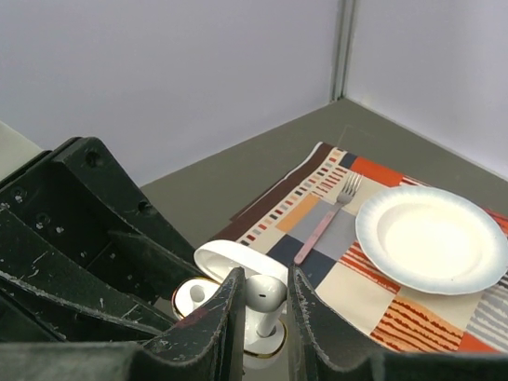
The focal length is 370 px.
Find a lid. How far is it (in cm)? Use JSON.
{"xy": [218, 256], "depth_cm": 16.1}
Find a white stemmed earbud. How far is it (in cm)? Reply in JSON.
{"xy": [265, 291], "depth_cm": 14.8}
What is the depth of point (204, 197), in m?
0.629
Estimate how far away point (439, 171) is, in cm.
67.8
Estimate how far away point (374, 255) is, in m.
0.485
